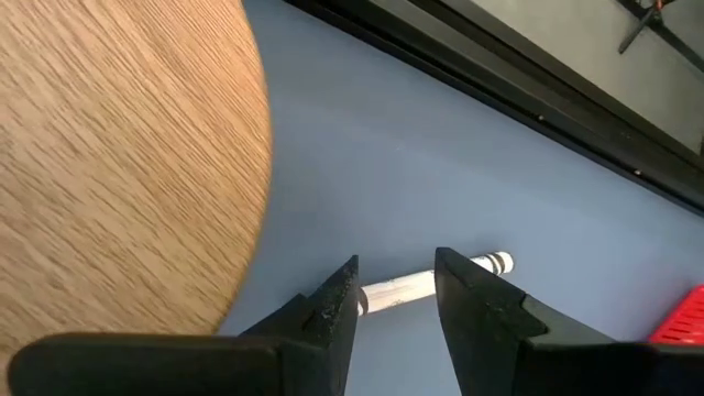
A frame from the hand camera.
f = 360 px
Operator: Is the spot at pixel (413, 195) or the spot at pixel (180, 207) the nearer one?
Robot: the spot at pixel (180, 207)
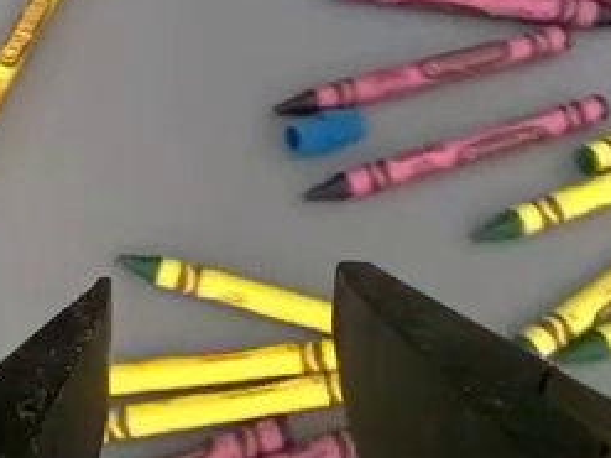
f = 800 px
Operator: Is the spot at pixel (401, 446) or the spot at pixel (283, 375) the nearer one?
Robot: the spot at pixel (401, 446)
